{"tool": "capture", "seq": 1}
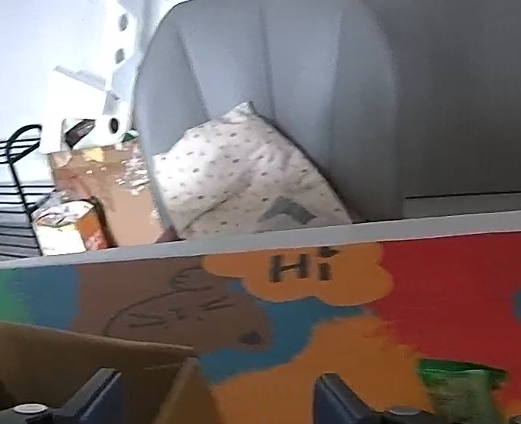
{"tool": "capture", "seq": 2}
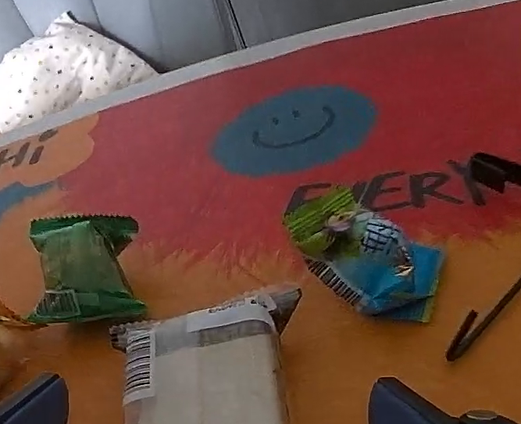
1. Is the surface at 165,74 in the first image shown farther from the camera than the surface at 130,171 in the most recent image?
yes
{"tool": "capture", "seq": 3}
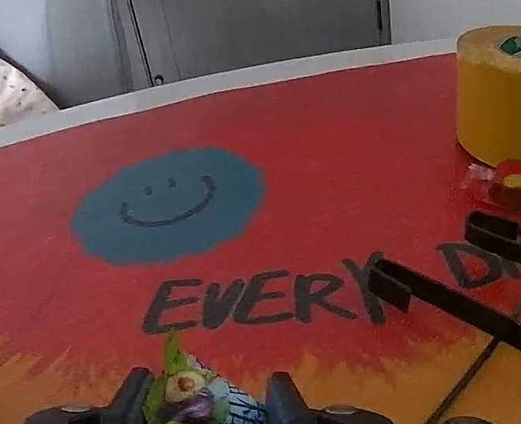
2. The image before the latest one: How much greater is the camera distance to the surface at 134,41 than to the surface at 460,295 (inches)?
29.6
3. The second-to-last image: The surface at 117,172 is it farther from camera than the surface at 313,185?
yes
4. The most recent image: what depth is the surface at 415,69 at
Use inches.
14.2
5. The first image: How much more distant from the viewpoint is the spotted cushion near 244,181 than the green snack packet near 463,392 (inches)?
27.0
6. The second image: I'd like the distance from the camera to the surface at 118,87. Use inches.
36.1
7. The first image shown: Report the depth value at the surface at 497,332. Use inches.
14.5
